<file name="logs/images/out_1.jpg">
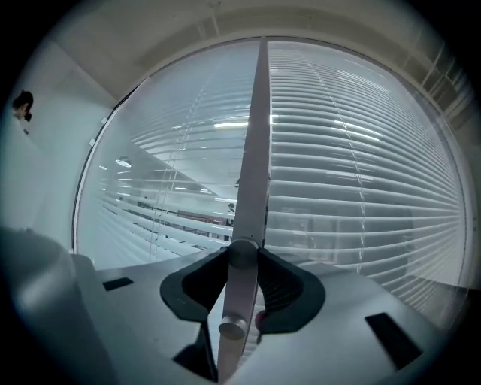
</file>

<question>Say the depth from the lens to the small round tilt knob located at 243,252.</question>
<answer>111 millimeters.</answer>
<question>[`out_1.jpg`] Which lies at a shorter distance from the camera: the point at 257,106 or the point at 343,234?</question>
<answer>The point at 343,234.</answer>
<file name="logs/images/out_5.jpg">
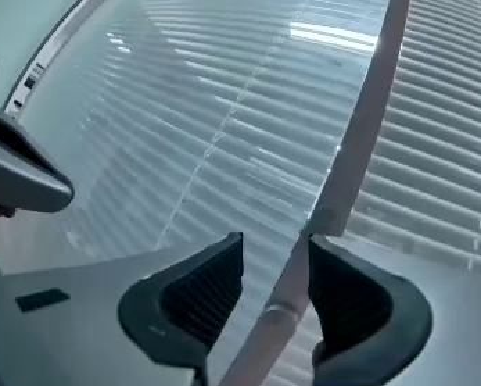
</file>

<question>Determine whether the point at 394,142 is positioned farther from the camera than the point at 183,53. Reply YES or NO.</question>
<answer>NO.</answer>
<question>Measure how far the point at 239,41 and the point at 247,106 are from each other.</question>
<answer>135 millimeters.</answer>
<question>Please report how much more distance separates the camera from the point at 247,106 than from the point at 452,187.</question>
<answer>109 millimeters.</answer>
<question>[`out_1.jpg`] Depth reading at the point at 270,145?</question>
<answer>145 millimeters.</answer>
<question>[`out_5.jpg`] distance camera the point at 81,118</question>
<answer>416 millimeters.</answer>
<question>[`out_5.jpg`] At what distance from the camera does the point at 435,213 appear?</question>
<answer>153 millimeters.</answer>
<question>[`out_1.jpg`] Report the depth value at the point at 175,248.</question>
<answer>160 millimeters.</answer>
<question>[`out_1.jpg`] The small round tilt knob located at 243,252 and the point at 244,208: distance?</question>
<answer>48 millimeters.</answer>
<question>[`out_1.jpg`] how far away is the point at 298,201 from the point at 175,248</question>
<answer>198 millimeters.</answer>
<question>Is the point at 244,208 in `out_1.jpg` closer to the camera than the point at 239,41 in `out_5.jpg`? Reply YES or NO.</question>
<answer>YES.</answer>
